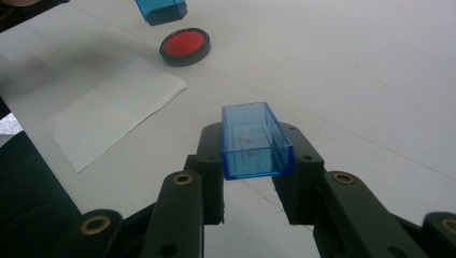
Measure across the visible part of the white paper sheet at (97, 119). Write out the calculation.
True size ≈ 14.5 cm
Endpoints: (61, 148), (161, 69)
Size in pixels = √((161 - 61)² + (148 - 69)²) = 127 px
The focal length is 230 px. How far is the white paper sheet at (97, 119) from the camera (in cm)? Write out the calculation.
Depth = focal length · true size / size in pixels = 230 · 14.5 / 127 = 26.3 cm
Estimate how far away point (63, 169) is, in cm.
23.5
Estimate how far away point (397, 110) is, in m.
0.209
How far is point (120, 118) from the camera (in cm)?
26.4
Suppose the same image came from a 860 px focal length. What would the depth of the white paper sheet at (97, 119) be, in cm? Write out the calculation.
Depth = focal length · true size / size in pixels = 860 · 14.5 / 127 = 98.2 cm
